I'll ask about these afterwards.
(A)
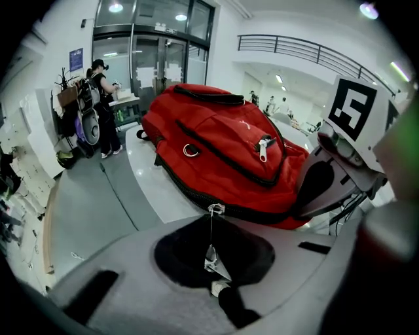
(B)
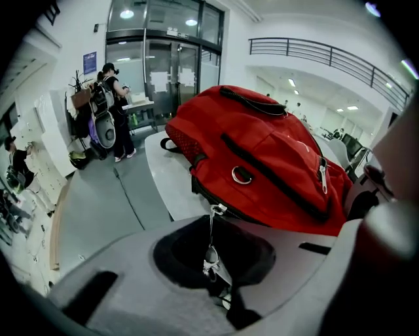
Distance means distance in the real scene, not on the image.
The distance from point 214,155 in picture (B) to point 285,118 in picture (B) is 21.2 centimetres.
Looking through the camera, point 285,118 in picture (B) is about 19.3 centimetres away.
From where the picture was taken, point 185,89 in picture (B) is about 250.2 centimetres away.
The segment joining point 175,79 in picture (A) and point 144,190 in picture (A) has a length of 359.8 centimetres.
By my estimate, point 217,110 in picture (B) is 13.7 centimetres from the camera.
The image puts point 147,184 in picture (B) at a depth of 109.9 centimetres.
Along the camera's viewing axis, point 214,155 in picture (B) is 14.6 centimetres out.
